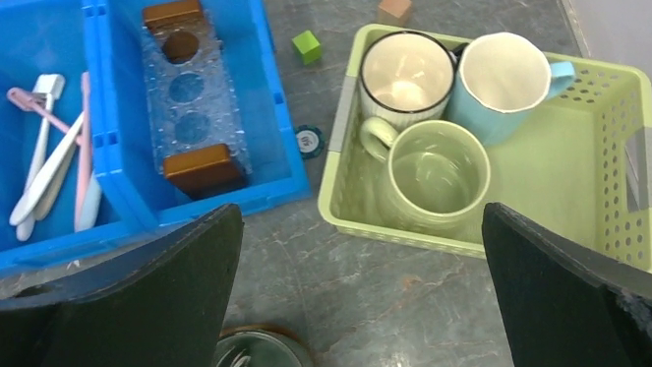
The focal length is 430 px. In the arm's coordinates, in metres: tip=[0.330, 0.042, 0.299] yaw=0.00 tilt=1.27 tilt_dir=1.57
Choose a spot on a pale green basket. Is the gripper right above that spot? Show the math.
Pale green basket: pixel (551, 186)
Where the gripper would land: (358, 288)
Gap right in the picture ~ 0.207 m
Gap up in the picture ~ 0.107 m
Picture right, in the arm's axes = (cos(yaw), sin(yaw)) = (cos(0.00), sin(0.00)) = (1.000, 0.000)
Picture up, in the arm's axes = (-sin(yaw), cos(yaw)) = (0.000, 1.000)
Move = gap right * picture right + gap up * picture up = 0.207 * (1.000, 0.000) + 0.107 * (0.000, 1.000) = (0.207, 0.107) m
New position = tip + move = (0.330, 0.042) + (0.207, 0.107) = (0.537, 0.149) m
Distance to move = sqrt(0.207**2 + 0.107**2) = 0.233 m
Lined up (within 0.02 m)? 0.233 >= 0.02, so no
